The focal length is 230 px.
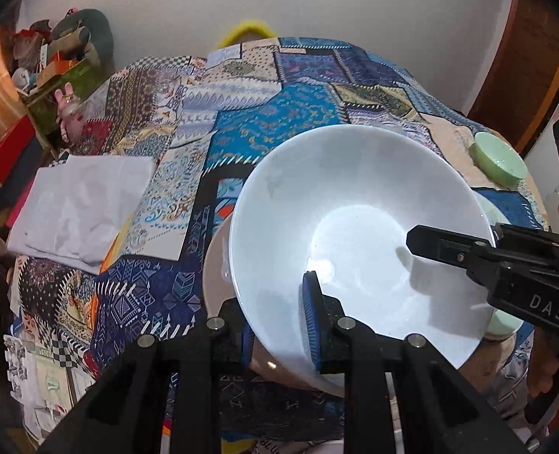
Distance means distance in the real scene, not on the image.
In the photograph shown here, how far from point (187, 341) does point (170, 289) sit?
0.438ft

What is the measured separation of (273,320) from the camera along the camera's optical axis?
0.298 ft

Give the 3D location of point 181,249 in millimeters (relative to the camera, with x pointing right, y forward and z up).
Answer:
(-98, 217, -22)

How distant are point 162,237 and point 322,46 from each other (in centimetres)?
78.2

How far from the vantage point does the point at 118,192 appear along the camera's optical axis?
1.306 feet

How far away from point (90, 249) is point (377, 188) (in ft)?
1.639

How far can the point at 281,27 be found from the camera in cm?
103.0

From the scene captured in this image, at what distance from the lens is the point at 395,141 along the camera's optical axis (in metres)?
0.126

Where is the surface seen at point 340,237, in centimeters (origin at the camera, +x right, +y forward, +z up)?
(3.7, 13.9, -0.6)

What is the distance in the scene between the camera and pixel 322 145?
0.414 feet

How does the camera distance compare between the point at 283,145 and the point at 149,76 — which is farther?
the point at 149,76

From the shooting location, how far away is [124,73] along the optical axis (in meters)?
0.532

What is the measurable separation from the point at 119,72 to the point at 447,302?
3.164ft

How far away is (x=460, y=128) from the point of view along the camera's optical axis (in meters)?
0.373

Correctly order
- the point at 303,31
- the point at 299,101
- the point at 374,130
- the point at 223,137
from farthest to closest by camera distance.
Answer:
the point at 303,31, the point at 299,101, the point at 223,137, the point at 374,130

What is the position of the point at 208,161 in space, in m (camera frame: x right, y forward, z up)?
(-0.097, 0.298, 0.089)

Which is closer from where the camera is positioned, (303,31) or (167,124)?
(167,124)

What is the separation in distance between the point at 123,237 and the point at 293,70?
0.610 meters

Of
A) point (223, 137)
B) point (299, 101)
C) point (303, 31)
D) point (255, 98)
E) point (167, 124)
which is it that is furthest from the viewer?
point (303, 31)

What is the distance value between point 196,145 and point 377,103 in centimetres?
35.2

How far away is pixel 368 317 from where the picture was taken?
0.119 meters

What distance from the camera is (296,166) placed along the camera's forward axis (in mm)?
123
